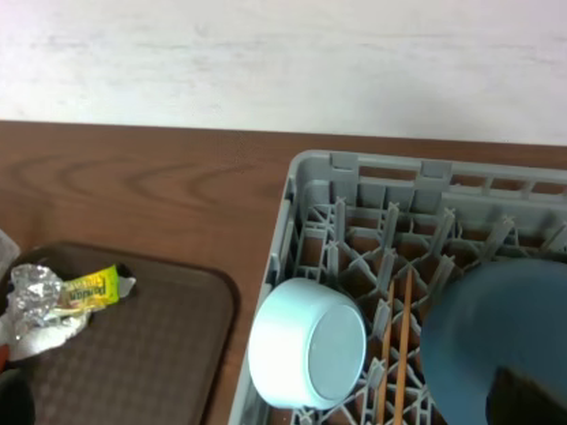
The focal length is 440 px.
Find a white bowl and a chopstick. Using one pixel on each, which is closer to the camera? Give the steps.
White bowl: at (308, 338), depth ≈ 35.3 cm
Chopstick: at (390, 324), depth ≈ 45.4 cm
Comparison: 35.3 < 45.4
Closer: white bowl
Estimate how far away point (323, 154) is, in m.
0.480
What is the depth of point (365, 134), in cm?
61.3
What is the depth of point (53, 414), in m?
0.471
